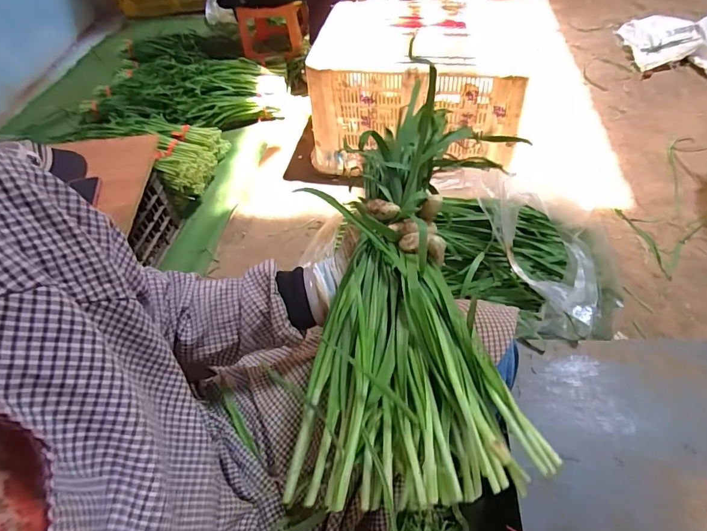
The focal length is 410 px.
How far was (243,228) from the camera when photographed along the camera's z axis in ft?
3.834

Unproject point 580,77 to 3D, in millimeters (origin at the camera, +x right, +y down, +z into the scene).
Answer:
(756, -623, 1347)

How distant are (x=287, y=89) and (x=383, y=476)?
1.395 metres

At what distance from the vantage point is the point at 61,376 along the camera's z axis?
22.2 centimetres

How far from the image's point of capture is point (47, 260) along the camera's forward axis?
247 millimetres

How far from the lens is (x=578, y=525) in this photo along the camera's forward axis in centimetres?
48.7

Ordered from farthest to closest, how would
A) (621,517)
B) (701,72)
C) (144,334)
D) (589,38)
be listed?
(589,38)
(701,72)
(621,517)
(144,334)

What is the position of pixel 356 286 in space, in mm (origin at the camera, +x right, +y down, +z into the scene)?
(3, 20, 396)

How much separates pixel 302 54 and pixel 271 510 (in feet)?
4.819

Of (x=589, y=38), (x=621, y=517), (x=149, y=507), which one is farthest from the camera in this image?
(x=589, y=38)

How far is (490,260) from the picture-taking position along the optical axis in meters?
0.726

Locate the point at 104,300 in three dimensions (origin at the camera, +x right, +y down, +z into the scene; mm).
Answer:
(-164, 23, 276)

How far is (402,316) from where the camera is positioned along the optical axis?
1.197ft

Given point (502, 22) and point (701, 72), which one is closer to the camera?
point (502, 22)

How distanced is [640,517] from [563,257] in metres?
0.385

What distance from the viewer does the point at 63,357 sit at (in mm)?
224

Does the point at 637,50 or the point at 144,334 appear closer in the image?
the point at 144,334

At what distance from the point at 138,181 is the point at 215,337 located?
696 mm

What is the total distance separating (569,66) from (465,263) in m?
1.059

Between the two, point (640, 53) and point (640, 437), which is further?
point (640, 53)

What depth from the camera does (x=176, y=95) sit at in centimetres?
133.2

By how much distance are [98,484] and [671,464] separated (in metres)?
0.623

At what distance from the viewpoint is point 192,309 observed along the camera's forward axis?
41.2 cm
